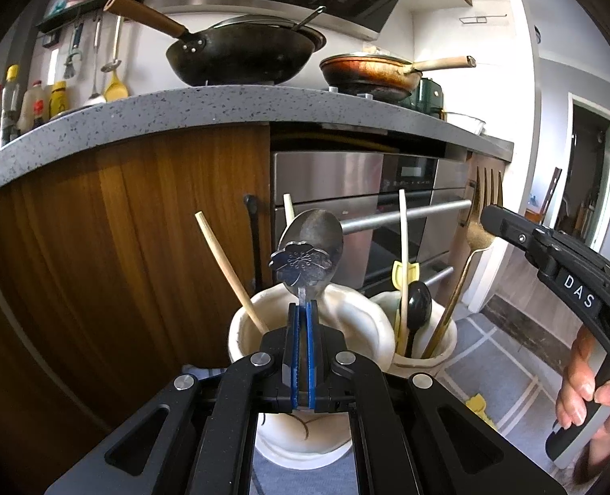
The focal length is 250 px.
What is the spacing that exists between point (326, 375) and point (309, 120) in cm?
27.7

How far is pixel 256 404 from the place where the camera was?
0.065m

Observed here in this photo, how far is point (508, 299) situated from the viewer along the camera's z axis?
43.00 inches

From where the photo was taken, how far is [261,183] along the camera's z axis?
309 mm

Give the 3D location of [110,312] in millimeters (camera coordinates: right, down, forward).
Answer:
(-276, 92, 262)

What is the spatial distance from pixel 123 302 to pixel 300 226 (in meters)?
0.299

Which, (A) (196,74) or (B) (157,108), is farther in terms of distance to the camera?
(A) (196,74)

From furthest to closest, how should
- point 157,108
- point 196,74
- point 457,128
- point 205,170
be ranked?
1. point 457,128
2. point 196,74
3. point 205,170
4. point 157,108

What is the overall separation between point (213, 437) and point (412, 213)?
0.458 m

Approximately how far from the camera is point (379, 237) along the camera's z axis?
479 mm

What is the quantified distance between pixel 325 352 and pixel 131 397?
503 millimetres

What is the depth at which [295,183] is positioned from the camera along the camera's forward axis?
333 millimetres

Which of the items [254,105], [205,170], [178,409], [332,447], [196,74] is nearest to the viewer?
[178,409]

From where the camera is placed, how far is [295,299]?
0.147 metres

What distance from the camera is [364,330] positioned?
13.3 cm

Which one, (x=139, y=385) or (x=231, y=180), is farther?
(x=139, y=385)

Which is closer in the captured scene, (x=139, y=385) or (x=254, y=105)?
(x=254, y=105)

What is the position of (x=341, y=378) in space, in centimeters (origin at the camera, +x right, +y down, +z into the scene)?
(1.2, 4.3, 7.3)

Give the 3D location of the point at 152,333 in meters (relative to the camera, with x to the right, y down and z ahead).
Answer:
(-0.234, 0.132, 0.311)

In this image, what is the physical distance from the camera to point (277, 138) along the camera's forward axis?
0.323 meters

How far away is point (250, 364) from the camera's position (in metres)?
0.075

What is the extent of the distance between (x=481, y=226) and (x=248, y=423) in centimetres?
17.9

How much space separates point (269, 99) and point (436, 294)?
82.7 cm
